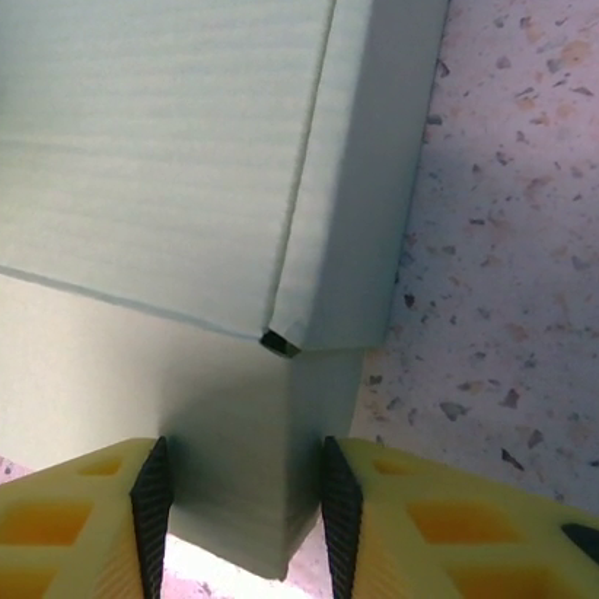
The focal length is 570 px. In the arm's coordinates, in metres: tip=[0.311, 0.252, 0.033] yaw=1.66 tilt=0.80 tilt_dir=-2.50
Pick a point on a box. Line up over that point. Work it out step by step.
Box: pixel (168, 96)
Going straight down, the gripper lands at: (245, 467)
Error right in the picture ≈ -0.007 m
Error up in the picture ≈ 0.061 m
Picture right, in the arm's axes = (cos(yaw), sin(yaw)) = (cos(1.66), sin(1.66)) = (-0.089, 0.996)
Picture up, in the arm's axes = (-sin(yaw), cos(yaw)) = (-0.996, -0.089)
Move = error right · picture right + error up · picture up = -0.007 · (-0.089, 0.996) + 0.061 · (-0.996, -0.089) = (-0.060, -0.012) m
Goal = tip + move = (0.311, 0.252) + (-0.060, -0.012) = (0.251, 0.240) m
Length of the move = √((-0.060)² + (-0.012)²) = 0.061 m
Already lined up (within 0.02 m)? 0.061 ≥ 0.02, so no
